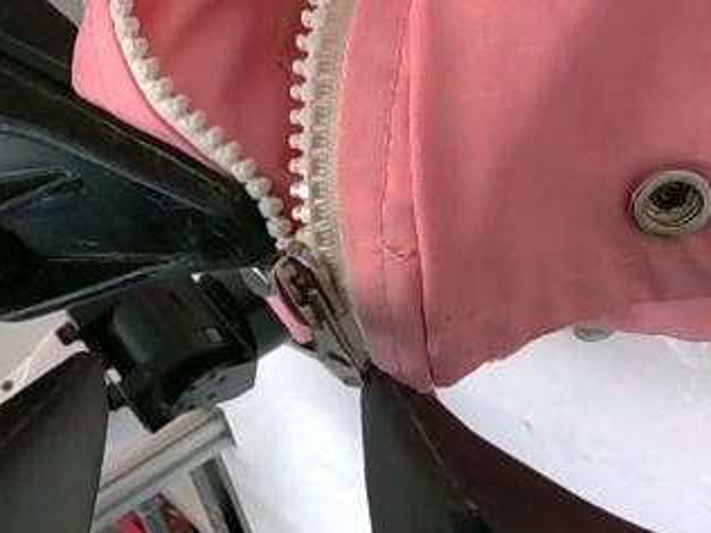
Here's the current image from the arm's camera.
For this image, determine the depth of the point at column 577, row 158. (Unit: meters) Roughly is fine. 0.13 m
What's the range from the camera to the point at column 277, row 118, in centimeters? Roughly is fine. 14 cm
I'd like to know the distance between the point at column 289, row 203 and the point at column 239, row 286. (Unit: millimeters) 378 mm
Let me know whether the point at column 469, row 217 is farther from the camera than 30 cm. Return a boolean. false
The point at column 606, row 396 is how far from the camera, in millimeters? 393 mm
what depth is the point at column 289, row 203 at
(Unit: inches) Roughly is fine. 5 in
